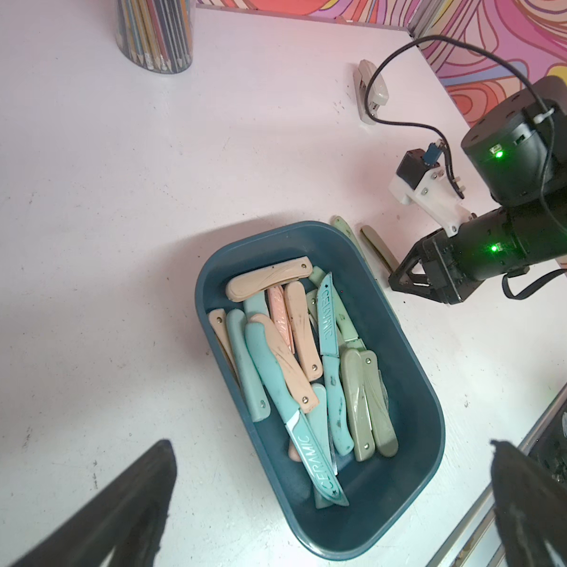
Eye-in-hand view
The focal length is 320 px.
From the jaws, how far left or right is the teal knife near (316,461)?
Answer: 1.0 centimeters left to line up with the teal knife near (316,461).
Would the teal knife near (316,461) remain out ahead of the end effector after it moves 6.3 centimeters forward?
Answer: Yes
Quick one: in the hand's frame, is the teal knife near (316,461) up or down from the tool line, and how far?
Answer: 16.9 centimeters down in the wrist view.
